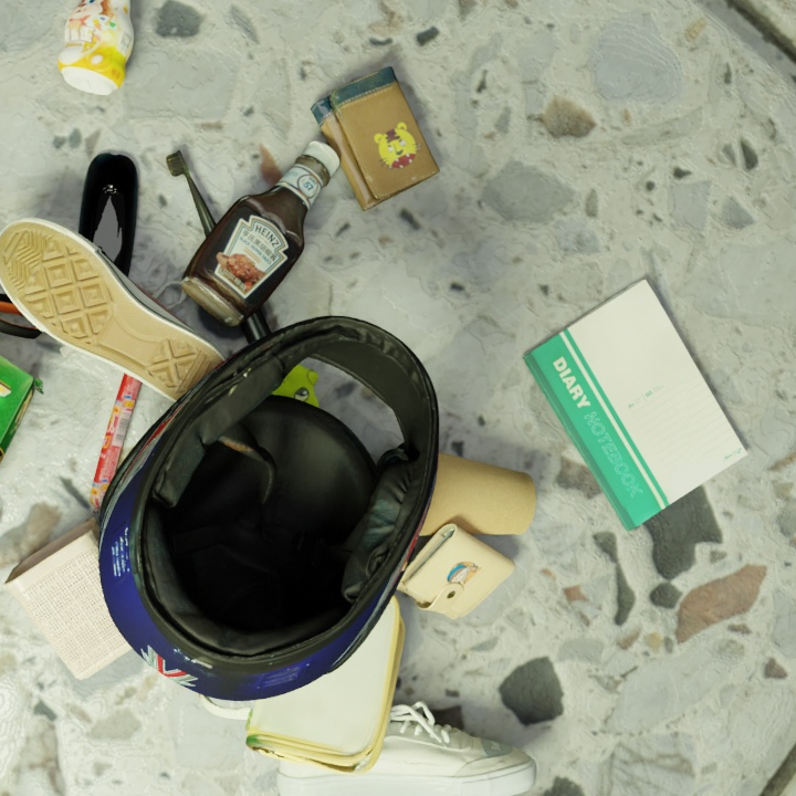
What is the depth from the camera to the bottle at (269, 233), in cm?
94.6
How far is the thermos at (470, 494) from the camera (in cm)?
96.1
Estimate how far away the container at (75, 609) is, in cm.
91.8
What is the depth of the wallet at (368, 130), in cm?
98.2
